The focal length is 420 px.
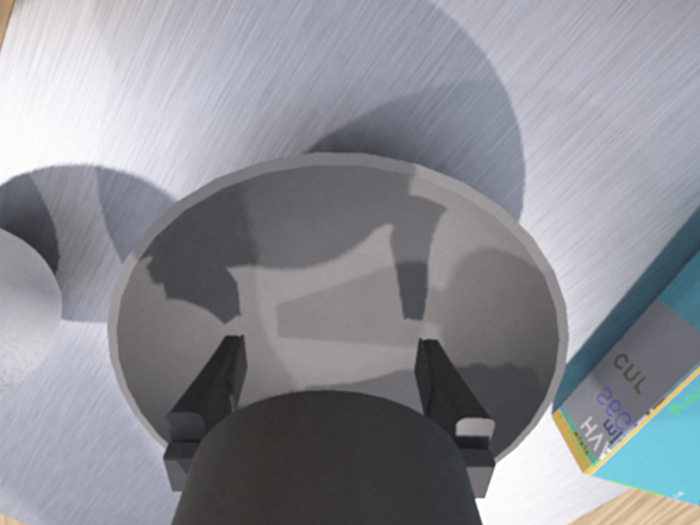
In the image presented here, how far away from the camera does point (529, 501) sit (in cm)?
24.6

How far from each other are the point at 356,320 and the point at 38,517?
25.1cm

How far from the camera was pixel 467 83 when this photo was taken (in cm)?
14.1

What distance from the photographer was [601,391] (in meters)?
0.19

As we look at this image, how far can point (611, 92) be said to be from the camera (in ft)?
0.47

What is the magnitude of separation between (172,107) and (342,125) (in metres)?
0.06

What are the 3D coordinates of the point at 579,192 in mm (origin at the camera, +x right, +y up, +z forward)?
(84, 25, 159)

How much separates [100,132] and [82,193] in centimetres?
2.6

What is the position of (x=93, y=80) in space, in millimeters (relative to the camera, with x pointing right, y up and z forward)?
(-85, 60, 138)

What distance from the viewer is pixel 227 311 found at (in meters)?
0.17

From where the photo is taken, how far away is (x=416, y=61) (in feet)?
0.45

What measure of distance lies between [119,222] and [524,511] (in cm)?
26.9

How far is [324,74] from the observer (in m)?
0.14

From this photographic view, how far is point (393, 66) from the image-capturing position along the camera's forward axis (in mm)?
138
